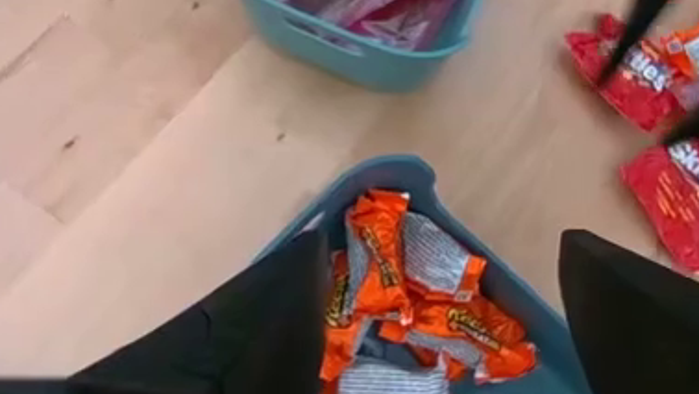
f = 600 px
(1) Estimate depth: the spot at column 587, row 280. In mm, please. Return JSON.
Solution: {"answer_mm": 94}
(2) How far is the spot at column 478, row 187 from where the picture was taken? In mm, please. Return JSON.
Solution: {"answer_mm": 363}
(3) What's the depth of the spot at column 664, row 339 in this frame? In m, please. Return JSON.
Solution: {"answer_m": 0.073}
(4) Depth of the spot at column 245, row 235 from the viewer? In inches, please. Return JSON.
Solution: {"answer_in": 13.7}
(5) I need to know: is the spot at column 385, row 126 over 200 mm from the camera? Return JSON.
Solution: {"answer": true}
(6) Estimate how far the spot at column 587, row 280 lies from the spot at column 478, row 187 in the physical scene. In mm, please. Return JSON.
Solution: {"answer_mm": 273}
